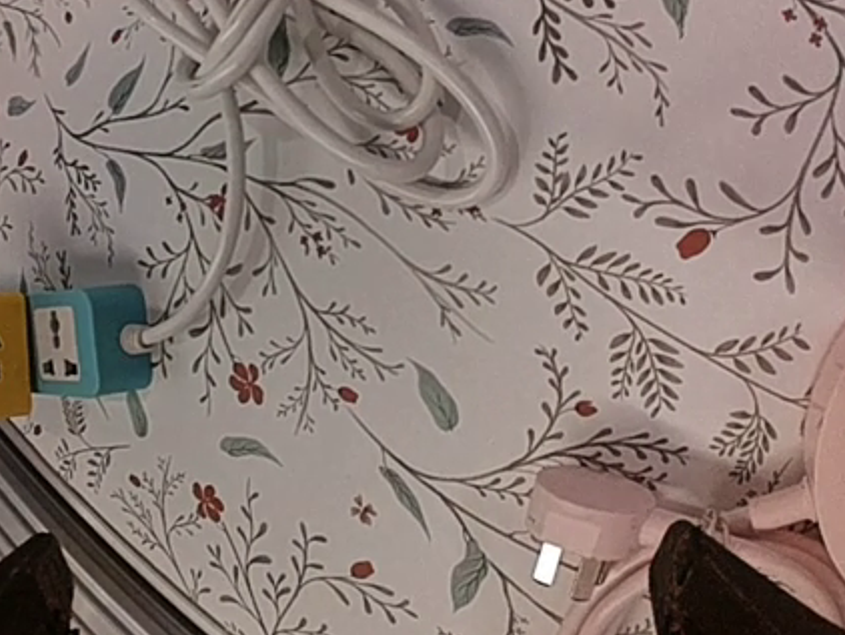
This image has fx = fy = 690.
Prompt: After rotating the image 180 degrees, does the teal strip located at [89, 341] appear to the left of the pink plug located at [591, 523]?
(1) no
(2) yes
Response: 1

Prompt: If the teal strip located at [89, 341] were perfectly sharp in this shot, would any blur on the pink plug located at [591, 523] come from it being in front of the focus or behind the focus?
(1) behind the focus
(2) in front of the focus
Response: 2

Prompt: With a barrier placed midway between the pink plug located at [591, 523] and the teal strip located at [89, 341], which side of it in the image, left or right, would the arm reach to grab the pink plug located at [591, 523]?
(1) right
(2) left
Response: 1

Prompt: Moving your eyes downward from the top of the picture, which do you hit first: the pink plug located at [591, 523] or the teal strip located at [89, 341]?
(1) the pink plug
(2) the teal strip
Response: 2

